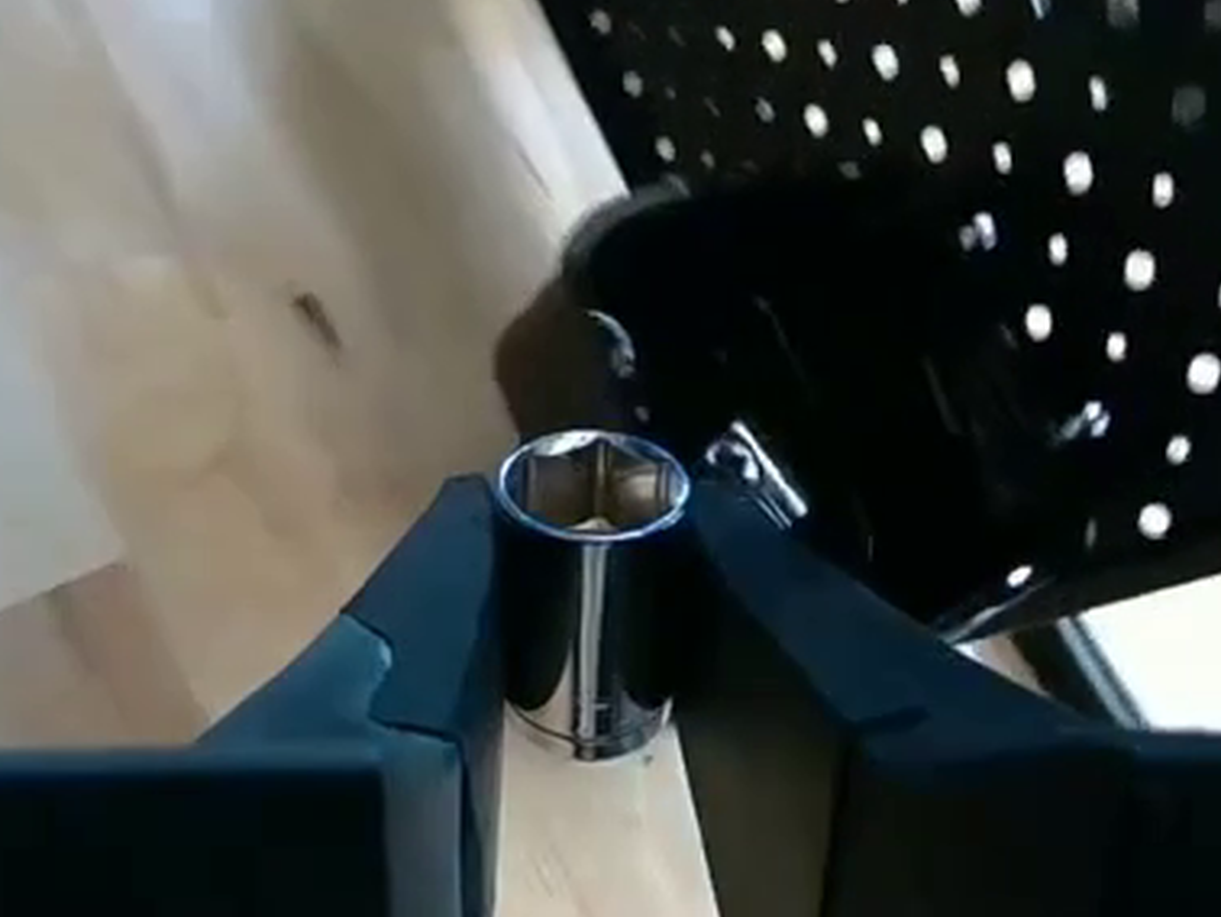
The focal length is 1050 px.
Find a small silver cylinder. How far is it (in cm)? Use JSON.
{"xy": [592, 489], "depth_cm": 10.1}
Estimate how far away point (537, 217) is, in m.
0.34
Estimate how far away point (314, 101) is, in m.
0.31
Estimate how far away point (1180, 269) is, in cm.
22.3
